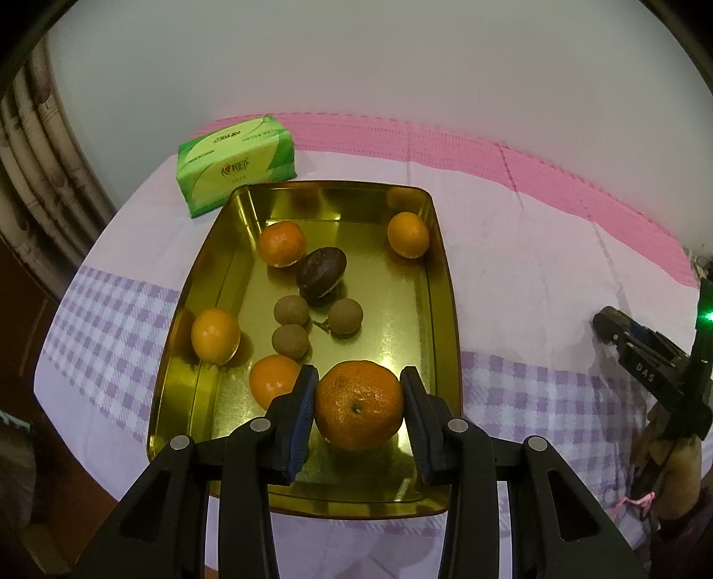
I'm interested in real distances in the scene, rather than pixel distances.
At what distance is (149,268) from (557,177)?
60.2cm

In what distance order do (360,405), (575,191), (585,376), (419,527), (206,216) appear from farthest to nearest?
(575,191) → (206,216) → (585,376) → (419,527) → (360,405)

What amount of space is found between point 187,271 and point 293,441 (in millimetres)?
221

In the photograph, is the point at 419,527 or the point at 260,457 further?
the point at 419,527

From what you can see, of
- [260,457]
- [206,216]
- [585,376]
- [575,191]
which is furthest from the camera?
[575,191]

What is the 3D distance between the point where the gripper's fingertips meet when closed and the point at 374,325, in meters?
0.075

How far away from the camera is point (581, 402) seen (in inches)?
6.64

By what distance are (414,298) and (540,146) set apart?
41.4 centimetres

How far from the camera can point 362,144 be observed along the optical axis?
342mm

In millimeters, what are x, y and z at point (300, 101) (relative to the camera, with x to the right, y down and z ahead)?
(-103, -359, 387)

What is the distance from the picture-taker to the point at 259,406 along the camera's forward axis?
0.168 metres

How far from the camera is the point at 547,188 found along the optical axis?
32.0 cm

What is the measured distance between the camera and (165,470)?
0.048 metres

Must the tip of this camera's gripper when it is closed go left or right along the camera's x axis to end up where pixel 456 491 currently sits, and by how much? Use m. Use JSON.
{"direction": "right", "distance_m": 0.023}

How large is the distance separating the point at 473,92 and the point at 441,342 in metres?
0.408

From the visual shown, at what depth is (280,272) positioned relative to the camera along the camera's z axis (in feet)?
0.730

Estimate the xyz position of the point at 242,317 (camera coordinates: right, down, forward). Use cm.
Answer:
(-9.0, 1.2, 20.1)

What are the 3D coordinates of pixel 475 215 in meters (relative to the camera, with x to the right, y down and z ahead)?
(0.128, -0.095, 0.271)

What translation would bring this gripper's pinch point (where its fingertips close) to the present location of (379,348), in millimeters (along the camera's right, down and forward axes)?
(16, -2, 63)

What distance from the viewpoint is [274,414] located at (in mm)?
80

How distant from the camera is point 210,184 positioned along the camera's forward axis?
24.0 centimetres

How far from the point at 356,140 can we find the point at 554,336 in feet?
1.153

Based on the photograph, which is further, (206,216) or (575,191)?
(575,191)

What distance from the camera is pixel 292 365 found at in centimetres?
15.8

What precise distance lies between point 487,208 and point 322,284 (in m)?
0.218

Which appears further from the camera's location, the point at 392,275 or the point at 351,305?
the point at 392,275

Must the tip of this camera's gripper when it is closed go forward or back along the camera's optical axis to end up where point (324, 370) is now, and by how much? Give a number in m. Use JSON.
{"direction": "forward", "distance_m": 0.053}
